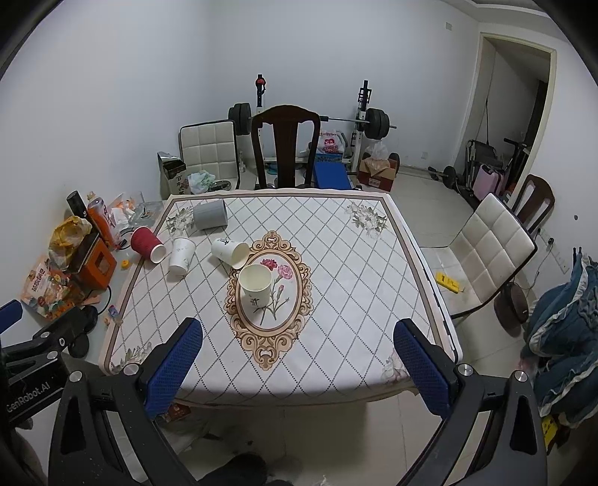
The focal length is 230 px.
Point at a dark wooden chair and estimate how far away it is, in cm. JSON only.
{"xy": [286, 145], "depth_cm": 130.1}
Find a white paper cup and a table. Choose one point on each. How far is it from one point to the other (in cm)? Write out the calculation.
White paper cup: at (228, 252), depth ≈ 56.2 cm
Table: at (336, 299), depth ≈ 55.1 cm
Difference in the image plane ≈ 29.0 cm
Depth difference = 56.2 - 55.1 = 1.1 cm
Distance = sqrt(difference in the image plane^2 + depth difference^2) = sqrt(29.0^2 + 1.1^2) = 29.0 cm
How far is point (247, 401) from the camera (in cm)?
40.9
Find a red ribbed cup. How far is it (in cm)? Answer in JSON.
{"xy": [147, 243], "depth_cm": 56.9}
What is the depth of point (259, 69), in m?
1.686
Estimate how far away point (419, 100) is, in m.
1.933
